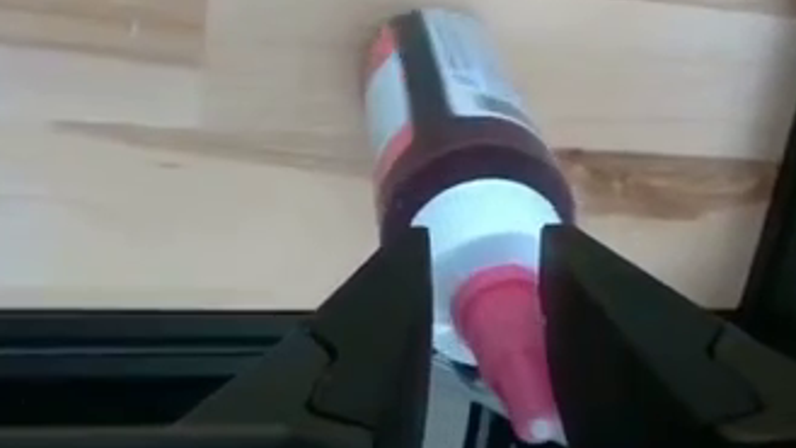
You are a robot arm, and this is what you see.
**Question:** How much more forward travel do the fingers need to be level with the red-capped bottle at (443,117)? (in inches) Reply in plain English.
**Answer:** Projected onto the approach axis, the distance from the fingertips to the red-capped bottle at (443,117) comes to 1.8 inches.

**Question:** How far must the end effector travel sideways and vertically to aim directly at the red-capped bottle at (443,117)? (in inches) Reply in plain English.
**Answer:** In its own frame, the gripper should go toward the red-capped bottle at (443,117) by 0.3 inches left and 0.3 inches up.

